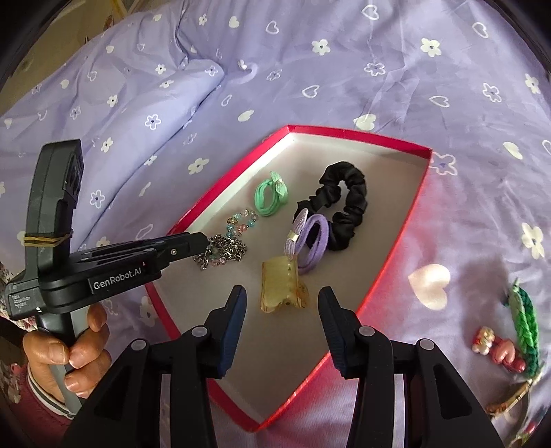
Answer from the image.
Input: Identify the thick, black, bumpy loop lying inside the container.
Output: It looks like a black scrunchie or hair tie.
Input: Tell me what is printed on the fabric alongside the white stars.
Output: The fabric has no white stars that I can see; its print is white hearts and flowers.
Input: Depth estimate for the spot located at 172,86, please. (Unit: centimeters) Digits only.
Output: 44.0
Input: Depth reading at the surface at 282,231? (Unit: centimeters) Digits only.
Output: 20.8
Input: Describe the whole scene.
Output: An open box with a red rim sits on grey-purple fabric printed with white hearts and flowers, holding hair ties, beaded jewellery and a small yellowish bottle-like item. A hand grips a black handheld device on the left, and two black gripper fingers reach in from the bottom. More small colourful accessories lie on the fabric at the right.
